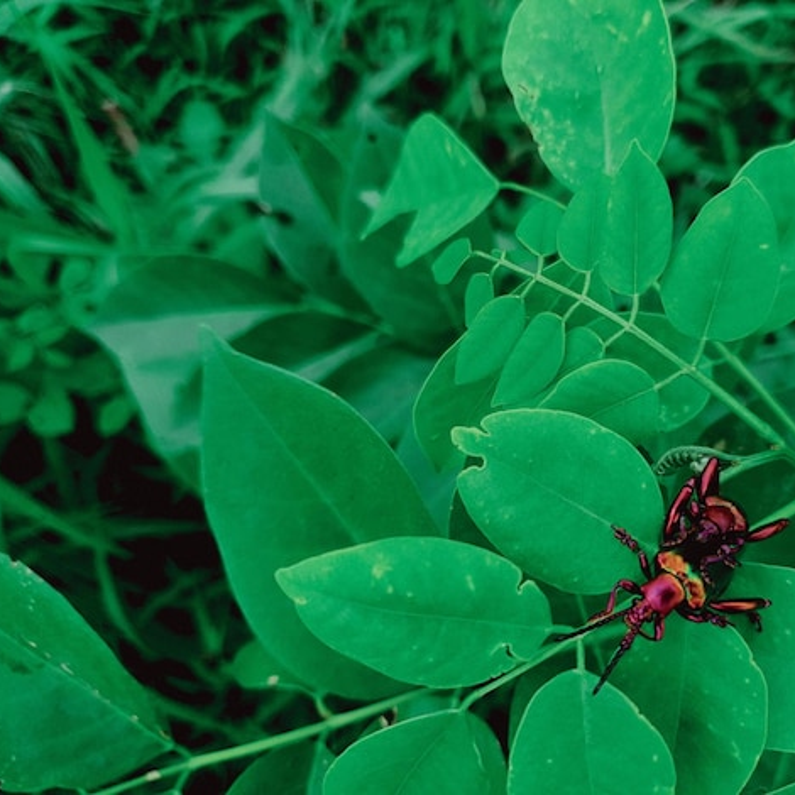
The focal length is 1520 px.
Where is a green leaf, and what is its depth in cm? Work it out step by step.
Location: (295, 498)
Endpoints: (257, 362), (342, 694)
Size in the image = sqrt((342 - 257)**2 + (694 - 362)**2) = 343 px
Real size ~ 5.9 cm
Depth = focal length * real size / size in the image = 1520 * 5.9 / 343 = 26.1 cm
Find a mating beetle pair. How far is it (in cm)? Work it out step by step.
Location: (685, 567)
Endpoints: (594, 692), (738, 506)
Size in the image = sqrt((738 - 594)**2 + (692 - 506)**2) = 235 px
Real size ~ 3.8 cm
Depth = focal length * real size / size in the image = 1520 * 3.8 / 235 = 24.6 cm
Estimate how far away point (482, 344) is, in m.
0.24
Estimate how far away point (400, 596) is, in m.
0.23
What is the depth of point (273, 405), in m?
0.26
